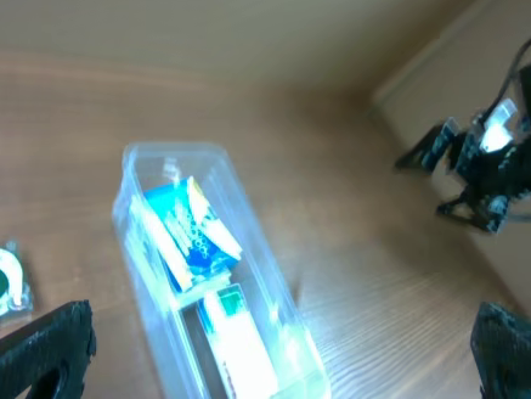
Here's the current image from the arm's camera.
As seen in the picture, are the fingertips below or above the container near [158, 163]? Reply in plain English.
In the picture, the fingertips are below the container near [158, 163].
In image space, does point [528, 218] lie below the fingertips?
No.
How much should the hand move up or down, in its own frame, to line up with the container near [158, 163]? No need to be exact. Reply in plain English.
It's 11 centimeters down in the gripper's frame.
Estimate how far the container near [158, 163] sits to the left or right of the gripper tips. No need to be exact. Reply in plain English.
15 centimeters left, roughly.
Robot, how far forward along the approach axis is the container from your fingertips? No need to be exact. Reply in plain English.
34 centimeters in the pointing direction.
